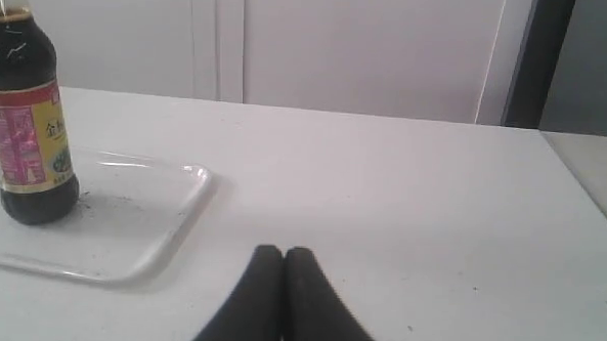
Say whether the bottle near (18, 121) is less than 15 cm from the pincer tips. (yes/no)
No.

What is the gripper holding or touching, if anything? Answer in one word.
Nothing

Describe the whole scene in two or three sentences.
A dark bottle with a red, pink and yellow label stands on a shallow white tray at the left of a white tabletop. The rest of the tabletop is mostly clear, with pale panels behind it and a dark vertical panel at the right. Dark gripper fingers come in from the bottom of the view.

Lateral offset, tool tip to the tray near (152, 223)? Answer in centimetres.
11.7 cm left.

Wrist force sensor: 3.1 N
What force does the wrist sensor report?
3.1 N

